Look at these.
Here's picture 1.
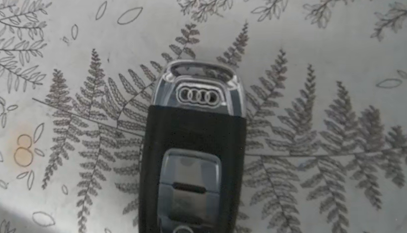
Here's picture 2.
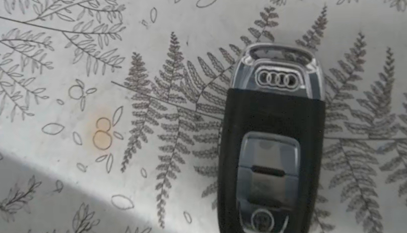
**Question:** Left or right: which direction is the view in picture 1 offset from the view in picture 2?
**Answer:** right

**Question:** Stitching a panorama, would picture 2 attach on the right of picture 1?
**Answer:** no

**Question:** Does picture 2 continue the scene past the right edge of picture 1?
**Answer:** no

